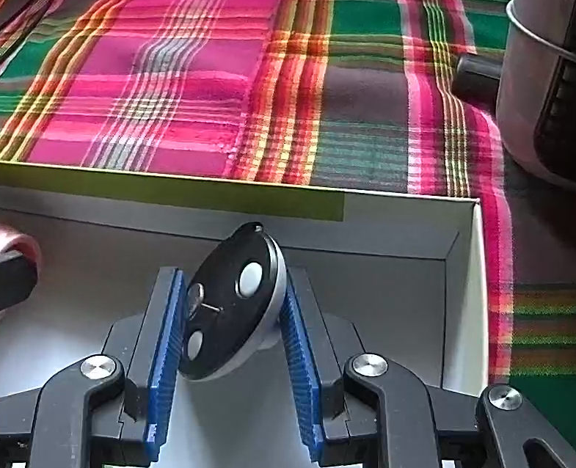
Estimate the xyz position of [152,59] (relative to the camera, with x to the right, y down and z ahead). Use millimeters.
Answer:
(-67, -87, 208)

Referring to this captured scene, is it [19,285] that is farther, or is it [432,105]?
[432,105]

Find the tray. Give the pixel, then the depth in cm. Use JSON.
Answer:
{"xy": [466, 248], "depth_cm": 11.9}

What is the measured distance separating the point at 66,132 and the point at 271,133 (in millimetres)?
97

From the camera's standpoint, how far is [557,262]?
0.140 meters

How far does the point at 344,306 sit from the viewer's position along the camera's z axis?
0.139 meters

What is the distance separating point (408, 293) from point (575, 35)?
92 millimetres

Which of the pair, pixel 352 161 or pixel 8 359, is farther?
pixel 352 161

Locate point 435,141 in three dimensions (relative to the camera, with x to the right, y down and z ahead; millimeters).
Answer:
(59, -35, 169)

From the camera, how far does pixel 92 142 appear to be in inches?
7.20

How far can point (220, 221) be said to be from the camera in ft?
0.459

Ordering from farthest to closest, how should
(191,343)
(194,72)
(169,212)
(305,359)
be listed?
(194,72) > (169,212) > (191,343) > (305,359)

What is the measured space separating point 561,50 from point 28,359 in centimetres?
19.5

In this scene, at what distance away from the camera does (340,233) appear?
13.6cm

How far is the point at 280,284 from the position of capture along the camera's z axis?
10.8 centimetres

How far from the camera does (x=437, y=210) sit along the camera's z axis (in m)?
0.119

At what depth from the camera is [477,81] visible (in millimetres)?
176

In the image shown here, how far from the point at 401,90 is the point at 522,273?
0.302 ft
